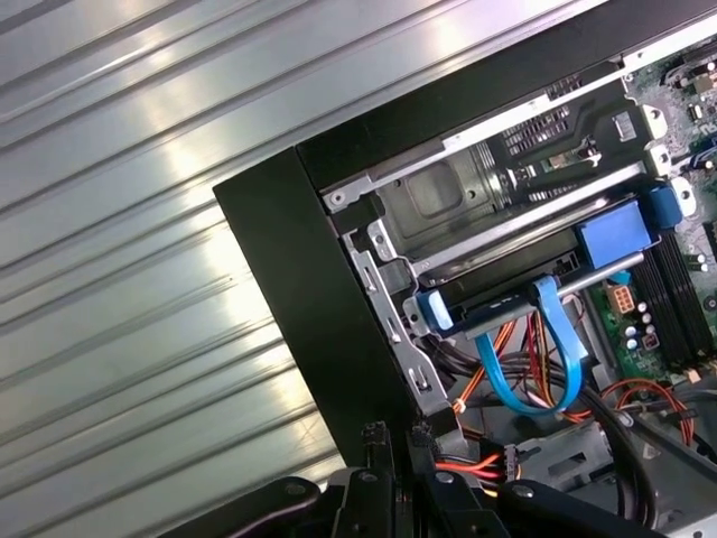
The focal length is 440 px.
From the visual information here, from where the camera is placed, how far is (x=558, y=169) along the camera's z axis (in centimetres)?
26.8

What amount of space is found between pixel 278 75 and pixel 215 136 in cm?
6.7

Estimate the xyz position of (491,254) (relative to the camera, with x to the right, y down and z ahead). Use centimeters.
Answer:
(5.9, -0.9, 19.5)

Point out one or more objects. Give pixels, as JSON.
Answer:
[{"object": "blue cable", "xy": [573, 368]}]

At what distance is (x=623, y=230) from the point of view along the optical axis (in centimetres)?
19.0

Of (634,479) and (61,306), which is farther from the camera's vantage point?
(61,306)

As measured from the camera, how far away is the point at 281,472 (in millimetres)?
366

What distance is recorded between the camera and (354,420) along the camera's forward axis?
179mm

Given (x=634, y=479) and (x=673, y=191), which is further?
(x=634, y=479)

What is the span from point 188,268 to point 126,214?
0.210 ft

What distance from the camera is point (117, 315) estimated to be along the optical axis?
0.35 metres

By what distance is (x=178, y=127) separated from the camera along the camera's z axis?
339mm

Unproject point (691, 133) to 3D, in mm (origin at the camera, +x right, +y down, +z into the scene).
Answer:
(251, -106, 329)

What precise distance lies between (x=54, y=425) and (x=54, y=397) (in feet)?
0.08

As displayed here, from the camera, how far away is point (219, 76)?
33.6 cm

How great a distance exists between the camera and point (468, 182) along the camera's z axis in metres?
0.34

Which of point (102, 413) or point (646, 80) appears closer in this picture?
point (646, 80)

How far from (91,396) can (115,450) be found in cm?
4.9
